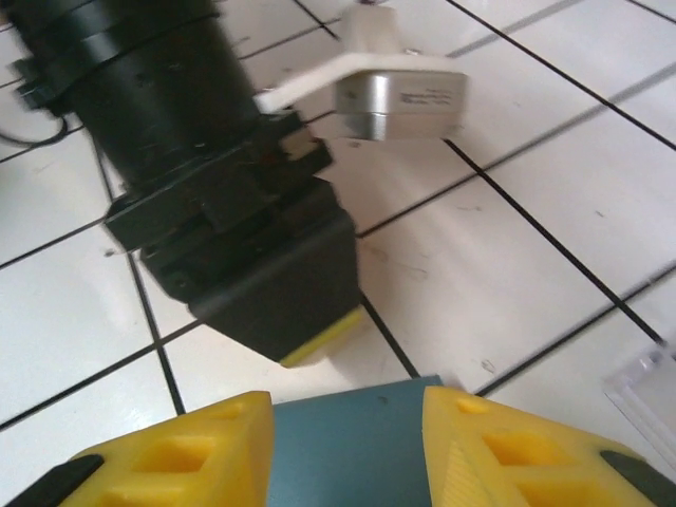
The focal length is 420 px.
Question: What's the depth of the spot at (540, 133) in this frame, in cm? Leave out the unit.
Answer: 25.4

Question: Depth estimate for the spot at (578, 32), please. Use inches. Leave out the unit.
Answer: 11.8

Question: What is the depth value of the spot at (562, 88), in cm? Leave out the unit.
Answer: 27.2

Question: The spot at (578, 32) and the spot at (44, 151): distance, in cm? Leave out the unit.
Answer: 39.7

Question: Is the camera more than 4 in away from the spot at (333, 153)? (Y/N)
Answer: Y

